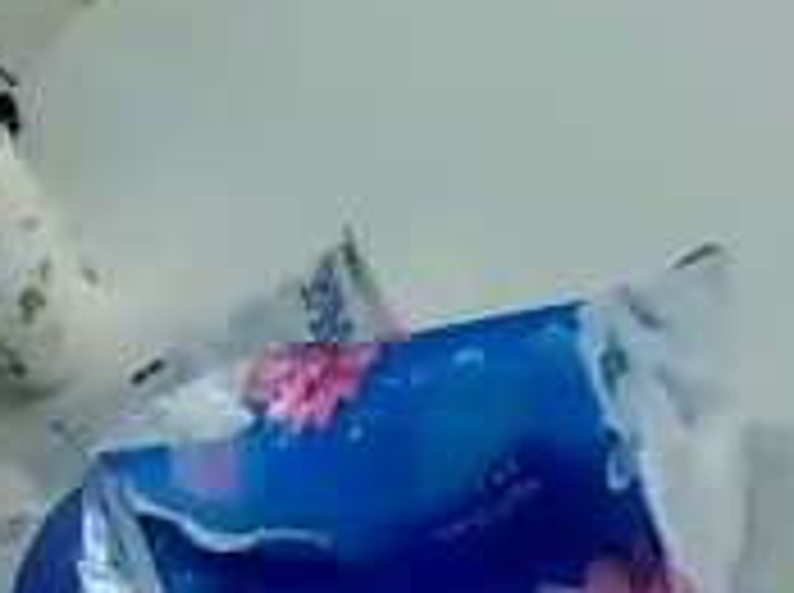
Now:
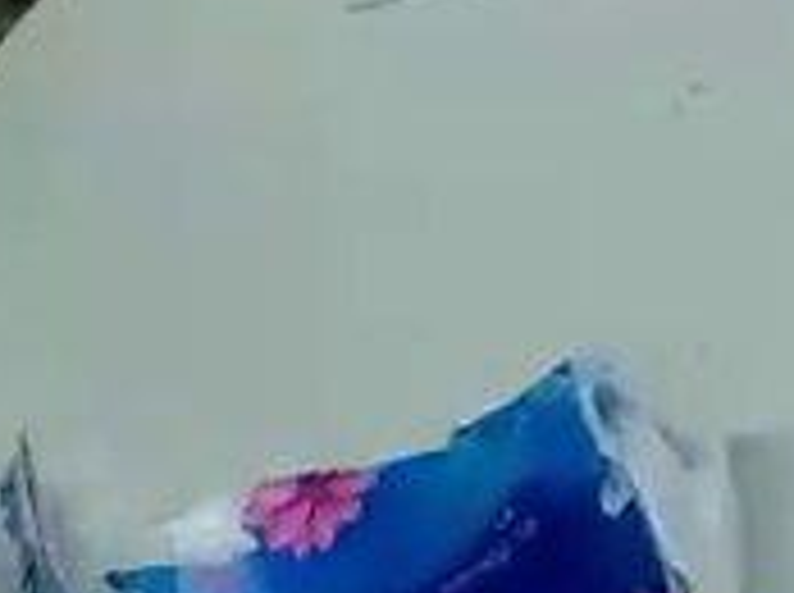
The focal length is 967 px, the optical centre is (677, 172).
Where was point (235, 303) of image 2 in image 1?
[609, 115]
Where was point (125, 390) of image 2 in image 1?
[462, 194]
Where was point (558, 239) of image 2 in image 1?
out of view
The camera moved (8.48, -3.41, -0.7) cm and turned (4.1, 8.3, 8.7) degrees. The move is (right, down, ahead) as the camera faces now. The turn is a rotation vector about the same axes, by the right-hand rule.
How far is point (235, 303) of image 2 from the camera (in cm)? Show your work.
Match in image 1: (609, 115)
Lens distortion: too large to triangulate
Estimated depth ≈ 30.1 cm
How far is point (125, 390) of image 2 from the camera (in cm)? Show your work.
Match in image 1: (462, 194)
Lens distortion: too large to triangulate
Estimated depth ≈ 28.7 cm
